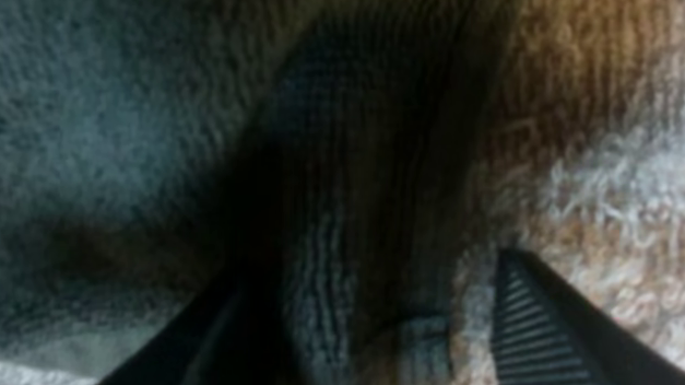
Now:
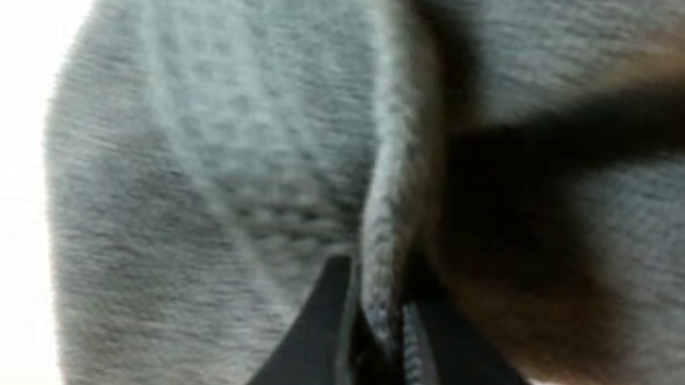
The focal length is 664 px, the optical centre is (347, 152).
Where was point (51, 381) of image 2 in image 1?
out of view
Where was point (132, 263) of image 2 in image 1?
out of view
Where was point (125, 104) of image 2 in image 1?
out of view
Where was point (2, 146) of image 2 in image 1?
out of view
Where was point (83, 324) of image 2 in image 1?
out of view
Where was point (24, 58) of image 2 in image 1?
out of view
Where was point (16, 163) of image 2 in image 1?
out of view
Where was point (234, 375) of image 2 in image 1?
out of view
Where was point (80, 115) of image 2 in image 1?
out of view
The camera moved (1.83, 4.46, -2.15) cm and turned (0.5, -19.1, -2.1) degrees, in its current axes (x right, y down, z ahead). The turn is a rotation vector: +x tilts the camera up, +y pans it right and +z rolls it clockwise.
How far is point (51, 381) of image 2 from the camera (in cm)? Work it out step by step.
Match in image 1: out of view, so can't triangulate
Depth ≈ 23.9 cm
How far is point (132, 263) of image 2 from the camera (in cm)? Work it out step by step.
Match in image 1: out of view, so can't triangulate
Depth ≈ 16.6 cm
